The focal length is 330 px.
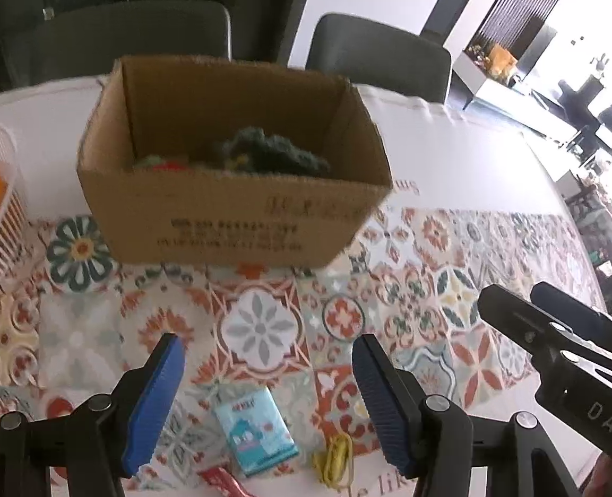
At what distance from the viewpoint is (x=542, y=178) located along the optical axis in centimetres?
70.1

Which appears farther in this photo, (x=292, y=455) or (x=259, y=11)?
(x=259, y=11)

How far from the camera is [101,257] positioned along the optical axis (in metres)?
0.293

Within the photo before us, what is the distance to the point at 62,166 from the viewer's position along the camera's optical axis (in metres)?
0.322

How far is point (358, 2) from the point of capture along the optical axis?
1.088m

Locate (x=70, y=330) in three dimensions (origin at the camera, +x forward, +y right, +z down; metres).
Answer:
(0.249, -0.225, 0.080)

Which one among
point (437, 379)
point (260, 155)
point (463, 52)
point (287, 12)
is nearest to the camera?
point (260, 155)

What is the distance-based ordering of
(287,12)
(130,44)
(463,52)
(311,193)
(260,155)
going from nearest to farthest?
(311,193) → (260,155) → (130,44) → (287,12) → (463,52)

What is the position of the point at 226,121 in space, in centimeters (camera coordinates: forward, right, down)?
(32.8, -8.3, -13.8)

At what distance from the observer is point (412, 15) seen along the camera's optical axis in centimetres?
117.2

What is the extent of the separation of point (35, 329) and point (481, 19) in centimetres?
308.5

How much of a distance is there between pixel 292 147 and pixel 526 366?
463 mm

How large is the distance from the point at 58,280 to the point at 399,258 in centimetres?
40.1

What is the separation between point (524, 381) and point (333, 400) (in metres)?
0.323

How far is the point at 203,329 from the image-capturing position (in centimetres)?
29.4

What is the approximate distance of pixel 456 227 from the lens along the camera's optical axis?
1.550ft

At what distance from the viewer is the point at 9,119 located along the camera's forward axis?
1.072 ft

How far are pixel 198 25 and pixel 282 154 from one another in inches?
14.82

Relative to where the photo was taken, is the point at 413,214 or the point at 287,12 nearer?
the point at 413,214

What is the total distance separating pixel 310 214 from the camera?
0.829 feet

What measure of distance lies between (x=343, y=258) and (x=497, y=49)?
107.64 inches

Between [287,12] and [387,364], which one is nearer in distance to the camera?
[387,364]

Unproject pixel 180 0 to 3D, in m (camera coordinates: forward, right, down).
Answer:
(0.399, -0.194, -0.419)
